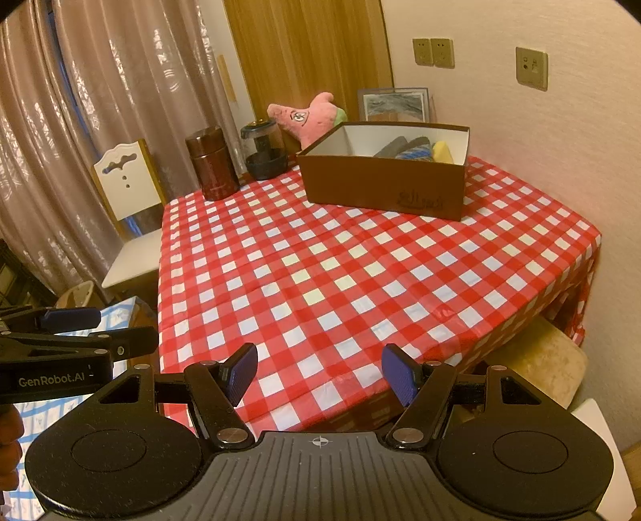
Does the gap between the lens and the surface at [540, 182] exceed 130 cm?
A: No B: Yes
A
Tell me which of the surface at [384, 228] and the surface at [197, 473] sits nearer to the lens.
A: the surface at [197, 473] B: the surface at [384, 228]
A
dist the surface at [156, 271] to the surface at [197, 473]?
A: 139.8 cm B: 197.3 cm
A
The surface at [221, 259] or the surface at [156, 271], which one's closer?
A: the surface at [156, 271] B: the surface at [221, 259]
B
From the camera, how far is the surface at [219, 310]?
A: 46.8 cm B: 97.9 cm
A
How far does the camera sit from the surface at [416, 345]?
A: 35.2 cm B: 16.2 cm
A
